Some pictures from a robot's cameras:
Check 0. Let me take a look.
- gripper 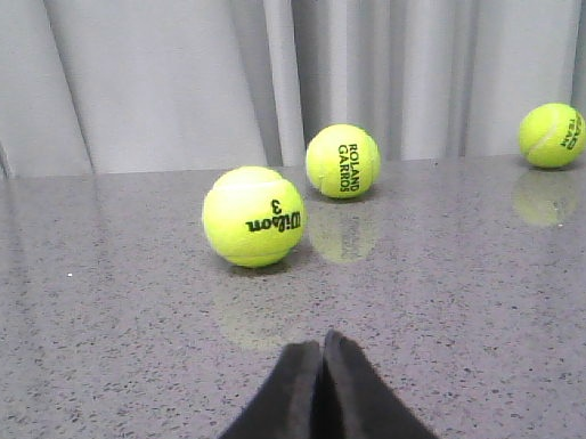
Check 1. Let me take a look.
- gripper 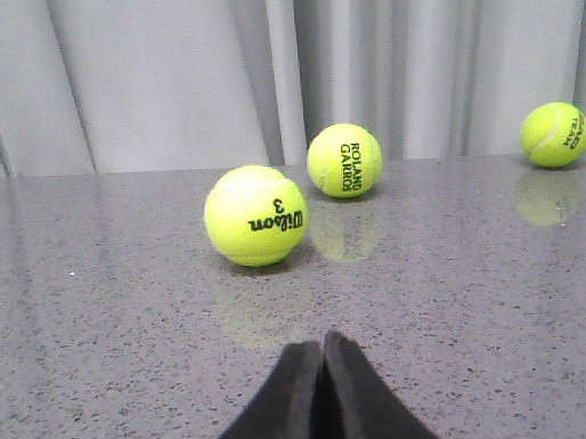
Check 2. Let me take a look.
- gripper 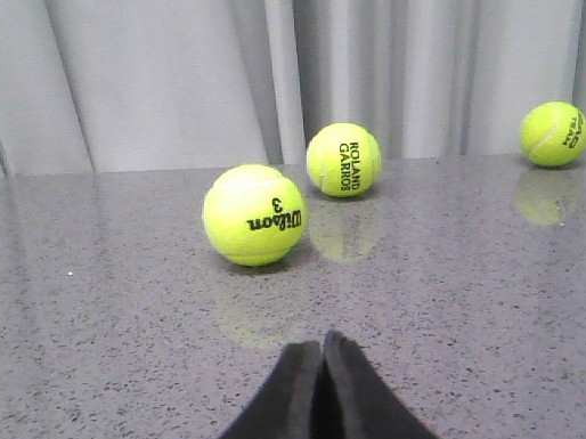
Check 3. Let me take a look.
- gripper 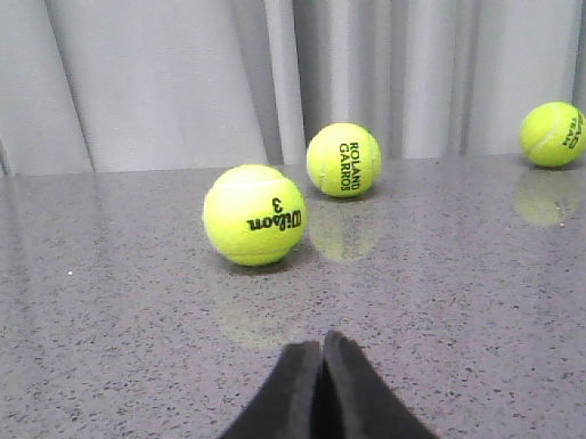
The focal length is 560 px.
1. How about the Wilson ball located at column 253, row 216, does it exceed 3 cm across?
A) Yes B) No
A
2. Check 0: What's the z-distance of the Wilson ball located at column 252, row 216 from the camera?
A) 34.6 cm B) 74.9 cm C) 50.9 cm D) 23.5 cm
A
